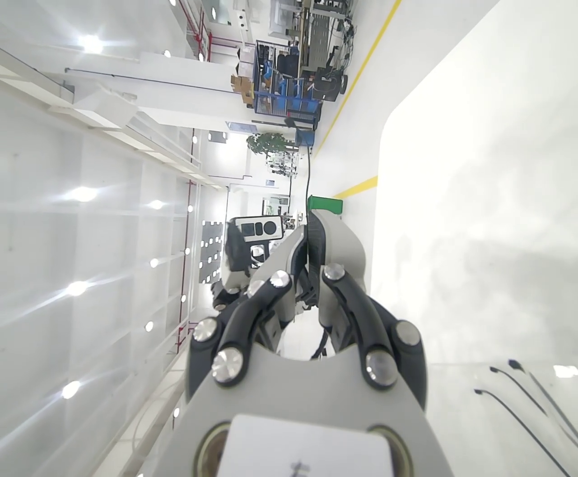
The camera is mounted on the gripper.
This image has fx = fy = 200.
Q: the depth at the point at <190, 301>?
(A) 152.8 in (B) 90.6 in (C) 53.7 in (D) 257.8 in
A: D
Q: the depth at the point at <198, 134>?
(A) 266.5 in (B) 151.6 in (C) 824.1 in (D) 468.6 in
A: A
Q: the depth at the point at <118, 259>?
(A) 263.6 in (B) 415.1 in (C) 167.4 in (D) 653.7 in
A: C
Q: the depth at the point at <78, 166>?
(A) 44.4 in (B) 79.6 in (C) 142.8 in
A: C
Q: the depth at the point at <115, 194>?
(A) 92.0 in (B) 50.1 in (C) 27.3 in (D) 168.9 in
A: D
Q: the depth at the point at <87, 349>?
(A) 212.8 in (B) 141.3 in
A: B
